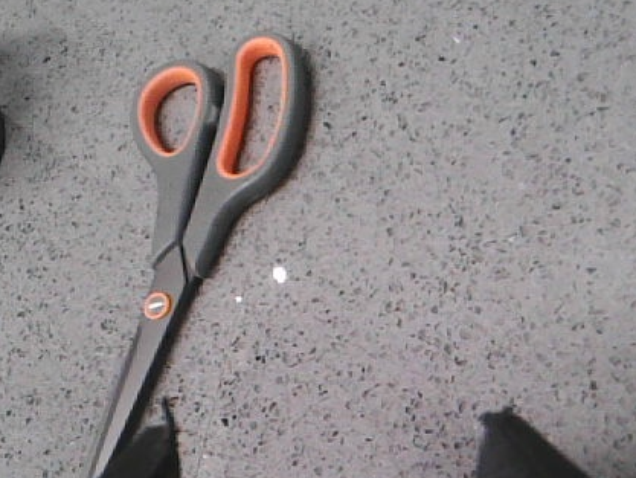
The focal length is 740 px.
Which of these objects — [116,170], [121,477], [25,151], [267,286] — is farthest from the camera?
[25,151]

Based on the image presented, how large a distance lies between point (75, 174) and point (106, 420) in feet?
0.383

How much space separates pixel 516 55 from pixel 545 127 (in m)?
0.033

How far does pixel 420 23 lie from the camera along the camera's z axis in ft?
0.972

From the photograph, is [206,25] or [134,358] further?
[206,25]

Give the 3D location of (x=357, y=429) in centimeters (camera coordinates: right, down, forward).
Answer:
(1.3, 6.1, 23.7)

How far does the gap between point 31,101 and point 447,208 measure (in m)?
0.213

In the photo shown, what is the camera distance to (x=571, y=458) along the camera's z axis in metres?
0.211

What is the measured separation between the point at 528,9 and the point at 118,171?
6.96 inches

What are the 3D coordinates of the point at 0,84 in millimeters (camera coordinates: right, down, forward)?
(-154, -74, 372)

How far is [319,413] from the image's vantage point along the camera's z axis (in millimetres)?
244

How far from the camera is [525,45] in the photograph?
0.900 ft

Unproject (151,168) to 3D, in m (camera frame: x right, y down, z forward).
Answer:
(-0.066, -0.028, 0.302)

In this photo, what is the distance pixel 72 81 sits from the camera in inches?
13.96

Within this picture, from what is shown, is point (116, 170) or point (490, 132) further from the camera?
point (116, 170)

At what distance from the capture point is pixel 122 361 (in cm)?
28.0

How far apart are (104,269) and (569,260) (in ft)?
0.584

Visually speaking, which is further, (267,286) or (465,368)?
(267,286)

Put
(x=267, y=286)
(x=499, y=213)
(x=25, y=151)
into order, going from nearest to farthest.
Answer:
(x=499, y=213), (x=267, y=286), (x=25, y=151)

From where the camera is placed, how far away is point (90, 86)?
349 mm

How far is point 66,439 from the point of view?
0.275 meters

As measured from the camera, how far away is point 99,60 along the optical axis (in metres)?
0.354

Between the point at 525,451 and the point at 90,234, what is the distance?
248 mm
